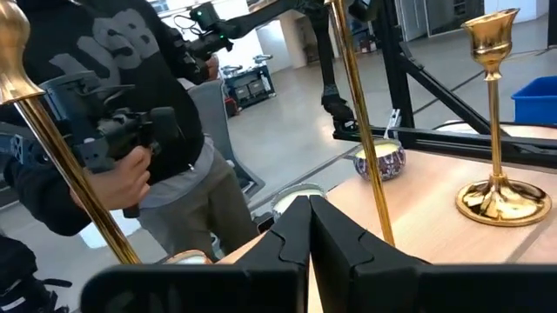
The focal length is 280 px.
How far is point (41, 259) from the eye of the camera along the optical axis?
2675 mm

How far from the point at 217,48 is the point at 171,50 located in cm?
11.8

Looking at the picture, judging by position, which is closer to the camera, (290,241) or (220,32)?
(290,241)

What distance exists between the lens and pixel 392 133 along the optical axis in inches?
27.82

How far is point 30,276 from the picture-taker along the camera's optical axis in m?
0.570

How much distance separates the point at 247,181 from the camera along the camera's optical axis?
5.904ft

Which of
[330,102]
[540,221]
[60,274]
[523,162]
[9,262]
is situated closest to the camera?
[540,221]

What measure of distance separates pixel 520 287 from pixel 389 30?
693 millimetres

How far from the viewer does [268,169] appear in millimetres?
3062

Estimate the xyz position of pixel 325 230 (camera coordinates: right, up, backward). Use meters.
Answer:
(0.012, -0.020, -0.077)

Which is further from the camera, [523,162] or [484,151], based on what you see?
[484,151]

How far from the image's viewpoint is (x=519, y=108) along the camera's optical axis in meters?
1.789

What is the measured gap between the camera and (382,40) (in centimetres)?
63.7

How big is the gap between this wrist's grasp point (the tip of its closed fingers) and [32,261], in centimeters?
72.6

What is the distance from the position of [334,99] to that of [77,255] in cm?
288.3

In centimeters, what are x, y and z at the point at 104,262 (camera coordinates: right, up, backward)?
(-150.2, -89.0, -237.3)

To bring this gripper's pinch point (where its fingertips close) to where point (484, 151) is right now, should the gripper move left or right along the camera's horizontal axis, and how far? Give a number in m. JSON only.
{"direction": "right", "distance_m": 0.395}

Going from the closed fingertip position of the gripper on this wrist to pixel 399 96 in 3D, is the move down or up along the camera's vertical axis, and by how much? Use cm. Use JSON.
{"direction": "up", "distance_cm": 16.7}

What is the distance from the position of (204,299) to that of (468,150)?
67.4 centimetres

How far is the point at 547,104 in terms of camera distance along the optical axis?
168.1 centimetres

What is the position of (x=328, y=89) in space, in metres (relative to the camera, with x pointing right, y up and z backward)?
(0.153, 0.215, -0.874)

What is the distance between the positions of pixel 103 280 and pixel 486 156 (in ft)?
2.204

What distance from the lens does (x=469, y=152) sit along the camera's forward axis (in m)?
0.576

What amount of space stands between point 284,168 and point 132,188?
2.636 meters

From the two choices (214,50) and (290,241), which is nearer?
(290,241)

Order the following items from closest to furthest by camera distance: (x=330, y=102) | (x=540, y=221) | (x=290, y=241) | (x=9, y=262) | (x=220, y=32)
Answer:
(x=290, y=241) < (x=540, y=221) < (x=9, y=262) < (x=220, y=32) < (x=330, y=102)

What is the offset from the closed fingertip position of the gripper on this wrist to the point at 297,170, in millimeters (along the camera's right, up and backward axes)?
(169, -111, -2761)
